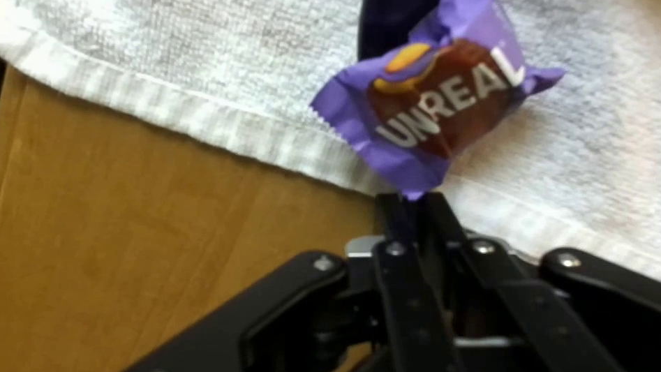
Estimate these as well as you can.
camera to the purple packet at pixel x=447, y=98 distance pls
~13.0 centimeters
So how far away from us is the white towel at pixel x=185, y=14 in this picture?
~15.7 centimeters
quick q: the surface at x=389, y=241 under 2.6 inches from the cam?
no
